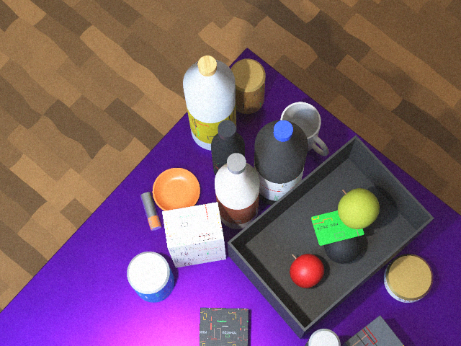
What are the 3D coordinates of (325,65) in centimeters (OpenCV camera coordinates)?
(26.0, -29.6, 244.8)

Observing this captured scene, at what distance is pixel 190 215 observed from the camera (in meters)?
1.489

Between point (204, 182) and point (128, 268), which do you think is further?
point (204, 182)

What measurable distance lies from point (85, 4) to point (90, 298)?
113.8 centimetres

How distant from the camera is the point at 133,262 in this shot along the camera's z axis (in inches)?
60.57

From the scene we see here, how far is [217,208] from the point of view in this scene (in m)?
1.492

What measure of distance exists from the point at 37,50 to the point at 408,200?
4.252ft

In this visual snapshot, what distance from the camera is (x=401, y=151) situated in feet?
7.790

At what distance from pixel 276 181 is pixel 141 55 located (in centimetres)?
106.0

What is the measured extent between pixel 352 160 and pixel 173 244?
0.412 metres

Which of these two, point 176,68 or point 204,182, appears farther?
point 176,68

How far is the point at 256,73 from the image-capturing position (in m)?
1.621

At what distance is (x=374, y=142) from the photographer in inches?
93.82

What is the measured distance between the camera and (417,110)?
240.7 centimetres

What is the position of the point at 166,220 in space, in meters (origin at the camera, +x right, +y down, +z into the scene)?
(-0.106, 0.079, 1.487)

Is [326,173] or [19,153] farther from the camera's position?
[19,153]

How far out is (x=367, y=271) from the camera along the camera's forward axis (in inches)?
64.37

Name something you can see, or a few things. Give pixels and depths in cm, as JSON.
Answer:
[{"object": "can", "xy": [150, 277], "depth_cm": 153.0}, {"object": "card", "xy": [332, 228], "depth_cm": 158.7}]
